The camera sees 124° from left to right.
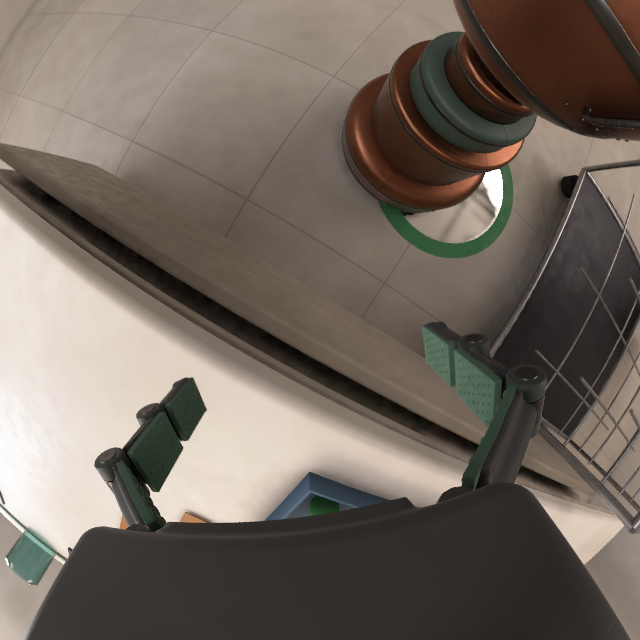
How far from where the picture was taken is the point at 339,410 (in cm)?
31.1

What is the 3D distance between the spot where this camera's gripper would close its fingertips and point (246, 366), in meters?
0.134

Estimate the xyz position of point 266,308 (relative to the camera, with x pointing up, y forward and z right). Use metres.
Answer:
(0.019, 0.476, -0.087)

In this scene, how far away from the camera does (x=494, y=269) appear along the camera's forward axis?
1082 mm

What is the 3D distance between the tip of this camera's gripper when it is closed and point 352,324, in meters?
0.632

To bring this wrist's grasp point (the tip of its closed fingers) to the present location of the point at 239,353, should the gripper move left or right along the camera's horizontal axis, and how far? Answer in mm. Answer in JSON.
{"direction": "left", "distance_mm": 77}

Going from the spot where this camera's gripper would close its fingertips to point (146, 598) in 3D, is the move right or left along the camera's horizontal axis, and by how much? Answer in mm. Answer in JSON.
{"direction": "left", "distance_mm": 20}

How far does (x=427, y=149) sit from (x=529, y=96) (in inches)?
13.76

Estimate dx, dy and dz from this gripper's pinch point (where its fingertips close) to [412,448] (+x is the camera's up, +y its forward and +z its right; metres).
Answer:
(-0.124, 0.151, 0.117)

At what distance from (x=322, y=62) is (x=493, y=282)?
1142 mm

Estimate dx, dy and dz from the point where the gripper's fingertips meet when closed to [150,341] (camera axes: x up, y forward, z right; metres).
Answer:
(0.009, 0.091, -0.160)

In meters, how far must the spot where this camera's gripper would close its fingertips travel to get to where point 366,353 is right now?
0.436

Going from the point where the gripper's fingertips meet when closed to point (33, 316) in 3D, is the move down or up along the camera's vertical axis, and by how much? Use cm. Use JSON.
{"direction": "up", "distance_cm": 3.4}

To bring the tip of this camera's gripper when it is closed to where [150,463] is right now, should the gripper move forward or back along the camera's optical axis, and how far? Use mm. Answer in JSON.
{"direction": "back", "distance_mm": 63}

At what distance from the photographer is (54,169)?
439 millimetres

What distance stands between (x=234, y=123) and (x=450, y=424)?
3.866 feet

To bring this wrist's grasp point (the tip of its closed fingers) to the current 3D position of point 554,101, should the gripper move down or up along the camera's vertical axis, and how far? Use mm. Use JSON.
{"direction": "up", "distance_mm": 287}

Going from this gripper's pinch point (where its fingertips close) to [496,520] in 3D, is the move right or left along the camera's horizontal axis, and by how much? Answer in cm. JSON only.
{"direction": "right", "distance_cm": 3.2}

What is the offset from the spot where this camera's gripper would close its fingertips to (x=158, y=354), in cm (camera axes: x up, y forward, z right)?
(-0.4, 9.4, -15.3)

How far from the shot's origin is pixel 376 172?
804 millimetres
